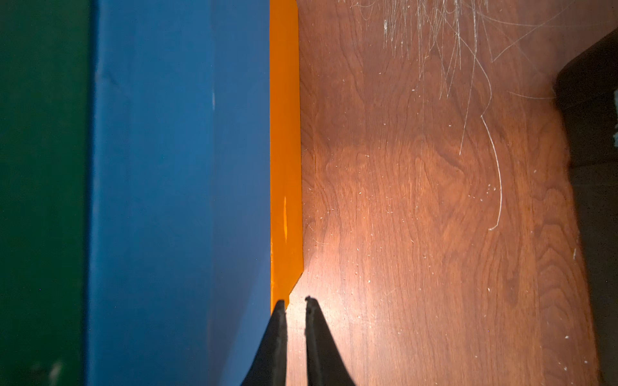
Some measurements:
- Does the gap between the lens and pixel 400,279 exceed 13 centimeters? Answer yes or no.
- Yes.
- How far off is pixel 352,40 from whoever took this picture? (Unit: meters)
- Depth: 0.267 meters.
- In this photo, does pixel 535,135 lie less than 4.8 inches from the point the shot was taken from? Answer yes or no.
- No.
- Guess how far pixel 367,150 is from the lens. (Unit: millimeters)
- About 259 millimeters.
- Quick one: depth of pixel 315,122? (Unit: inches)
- It's about 10.8 inches away.
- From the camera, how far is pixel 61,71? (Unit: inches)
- Somewhere near 2.0 inches.
